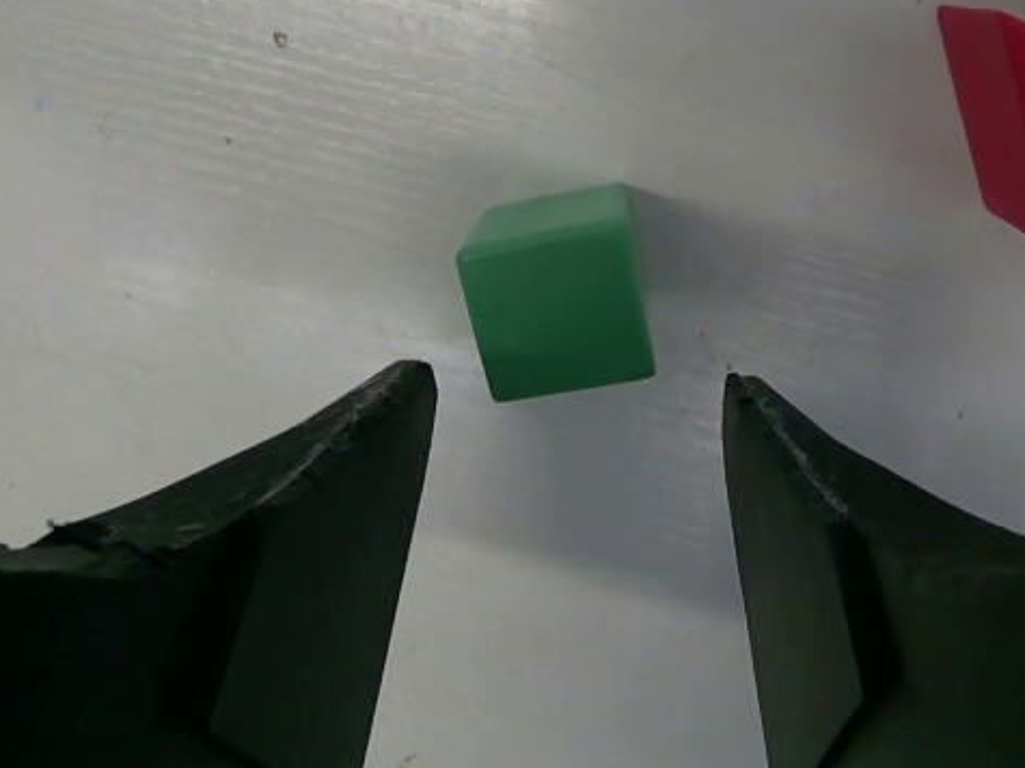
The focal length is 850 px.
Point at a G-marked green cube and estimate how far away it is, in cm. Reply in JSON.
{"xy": [547, 264], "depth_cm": 14.3}
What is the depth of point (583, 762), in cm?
21.7
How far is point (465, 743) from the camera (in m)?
0.216
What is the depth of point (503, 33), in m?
0.159
